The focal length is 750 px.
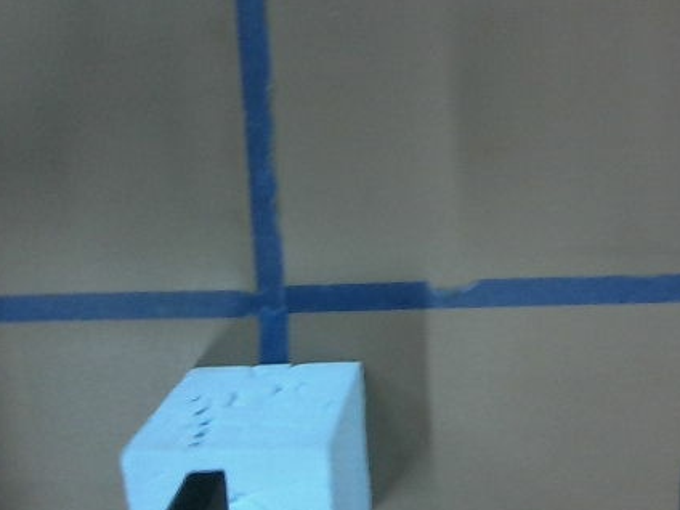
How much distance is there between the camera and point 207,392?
0.249 metres

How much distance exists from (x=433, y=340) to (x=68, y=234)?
131mm

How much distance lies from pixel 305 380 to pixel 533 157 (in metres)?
0.104

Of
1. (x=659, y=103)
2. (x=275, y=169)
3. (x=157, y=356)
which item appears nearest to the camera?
(x=659, y=103)

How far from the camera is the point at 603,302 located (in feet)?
0.796

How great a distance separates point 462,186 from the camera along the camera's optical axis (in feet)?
0.786

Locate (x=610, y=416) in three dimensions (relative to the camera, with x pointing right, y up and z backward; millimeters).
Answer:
(92, -55, -253)

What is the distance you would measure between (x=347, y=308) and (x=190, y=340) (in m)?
0.057

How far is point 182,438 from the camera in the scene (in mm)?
220

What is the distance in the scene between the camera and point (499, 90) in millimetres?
230

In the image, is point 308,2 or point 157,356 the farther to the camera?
point 157,356

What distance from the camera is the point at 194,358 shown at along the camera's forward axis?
27.0cm

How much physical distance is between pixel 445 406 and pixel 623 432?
0.061 metres

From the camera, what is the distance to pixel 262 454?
0.678 ft

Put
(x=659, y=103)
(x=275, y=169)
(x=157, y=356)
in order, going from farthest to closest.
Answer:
(x=157, y=356) > (x=275, y=169) > (x=659, y=103)

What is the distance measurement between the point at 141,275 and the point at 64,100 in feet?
0.209

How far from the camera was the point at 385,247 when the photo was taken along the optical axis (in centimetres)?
24.9

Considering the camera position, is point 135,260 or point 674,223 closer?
point 674,223

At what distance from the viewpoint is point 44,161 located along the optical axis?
10.19 inches

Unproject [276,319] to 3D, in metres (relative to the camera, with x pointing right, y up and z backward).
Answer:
(-0.022, -0.022, -0.262)

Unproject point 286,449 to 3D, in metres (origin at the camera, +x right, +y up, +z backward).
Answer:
(-0.014, -0.053, -0.208)

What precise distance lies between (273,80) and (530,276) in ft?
0.346

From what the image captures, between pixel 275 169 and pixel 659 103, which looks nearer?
pixel 659 103
